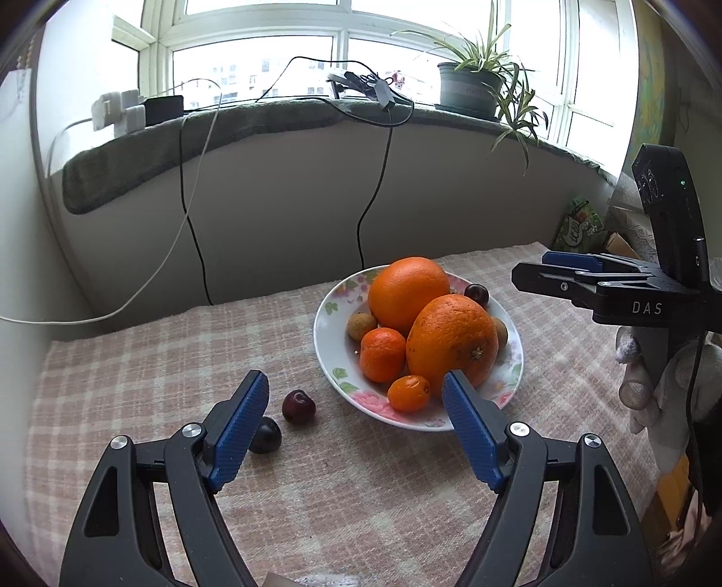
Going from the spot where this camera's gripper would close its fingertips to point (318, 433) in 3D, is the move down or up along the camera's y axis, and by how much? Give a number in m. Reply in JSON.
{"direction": "down", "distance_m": 0.061}

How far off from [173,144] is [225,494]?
36.4 cm

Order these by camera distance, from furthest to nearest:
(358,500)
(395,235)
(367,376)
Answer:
(395,235), (367,376), (358,500)

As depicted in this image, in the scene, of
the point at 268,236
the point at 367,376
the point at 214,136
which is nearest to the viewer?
the point at 367,376

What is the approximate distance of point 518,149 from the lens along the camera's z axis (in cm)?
44.4

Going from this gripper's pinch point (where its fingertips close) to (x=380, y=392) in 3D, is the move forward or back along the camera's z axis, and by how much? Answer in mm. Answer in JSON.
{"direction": "forward", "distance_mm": 62}

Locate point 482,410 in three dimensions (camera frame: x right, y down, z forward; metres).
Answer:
(0.042, 0.037, 0.081)

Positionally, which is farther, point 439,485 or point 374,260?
point 374,260

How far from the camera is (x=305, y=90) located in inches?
34.18

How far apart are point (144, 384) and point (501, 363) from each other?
316 millimetres

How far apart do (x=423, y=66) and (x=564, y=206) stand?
2.795 ft

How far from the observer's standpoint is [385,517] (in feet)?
0.45

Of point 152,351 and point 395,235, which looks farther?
point 395,235

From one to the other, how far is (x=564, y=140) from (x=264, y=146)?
2153 mm

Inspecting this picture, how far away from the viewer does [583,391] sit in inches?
7.89

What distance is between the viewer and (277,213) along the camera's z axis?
1.178 feet

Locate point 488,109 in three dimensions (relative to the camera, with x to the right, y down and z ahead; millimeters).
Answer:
(267, -385, 414)

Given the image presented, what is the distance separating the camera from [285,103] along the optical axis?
0.922ft

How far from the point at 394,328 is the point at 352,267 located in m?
0.26

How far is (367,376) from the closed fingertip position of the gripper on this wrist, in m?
0.08

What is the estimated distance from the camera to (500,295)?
0.32 metres

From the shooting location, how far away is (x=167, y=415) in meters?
0.17

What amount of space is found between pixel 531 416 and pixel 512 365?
53 millimetres

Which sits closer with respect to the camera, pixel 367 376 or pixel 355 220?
pixel 367 376

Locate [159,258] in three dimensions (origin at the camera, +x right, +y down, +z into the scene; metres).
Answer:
(-0.280, -0.060, 0.322)

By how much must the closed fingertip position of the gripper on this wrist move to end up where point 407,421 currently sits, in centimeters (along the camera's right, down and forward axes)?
(3.3, 4.1, 2.9)

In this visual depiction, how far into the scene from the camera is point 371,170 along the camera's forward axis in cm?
37.5
